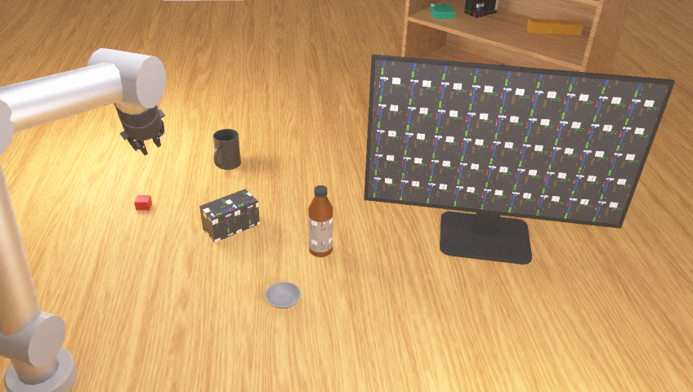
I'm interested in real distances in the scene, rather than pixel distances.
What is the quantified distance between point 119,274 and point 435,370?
0.734 metres

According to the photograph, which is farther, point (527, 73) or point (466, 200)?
point (466, 200)

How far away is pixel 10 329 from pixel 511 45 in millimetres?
1635

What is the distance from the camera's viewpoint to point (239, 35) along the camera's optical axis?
8.452 feet

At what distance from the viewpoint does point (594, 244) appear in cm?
152.7

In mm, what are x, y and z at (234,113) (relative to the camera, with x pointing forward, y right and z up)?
(2029, -368, 274)

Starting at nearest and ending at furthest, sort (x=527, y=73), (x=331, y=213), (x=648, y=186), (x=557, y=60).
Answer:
(x=527, y=73), (x=331, y=213), (x=648, y=186), (x=557, y=60)

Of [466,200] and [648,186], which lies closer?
[466,200]

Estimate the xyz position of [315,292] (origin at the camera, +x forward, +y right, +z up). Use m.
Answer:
(1.367, -0.068, -0.215)

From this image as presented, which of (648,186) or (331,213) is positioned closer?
(331,213)

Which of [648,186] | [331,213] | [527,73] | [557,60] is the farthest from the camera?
[557,60]

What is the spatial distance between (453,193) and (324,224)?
318 mm

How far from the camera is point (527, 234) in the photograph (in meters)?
1.536

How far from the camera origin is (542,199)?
1.440 meters

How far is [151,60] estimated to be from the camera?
1053 millimetres

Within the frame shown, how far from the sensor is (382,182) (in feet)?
4.855

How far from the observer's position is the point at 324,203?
54.57 inches

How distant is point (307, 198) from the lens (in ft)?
5.420

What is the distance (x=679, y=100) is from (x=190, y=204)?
5.696 ft

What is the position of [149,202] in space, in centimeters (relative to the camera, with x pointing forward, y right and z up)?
(159.1, -51.1, -1.6)

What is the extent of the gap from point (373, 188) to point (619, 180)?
0.561m

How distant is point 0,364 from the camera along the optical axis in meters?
1.188

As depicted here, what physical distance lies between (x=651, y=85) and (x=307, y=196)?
2.834 ft
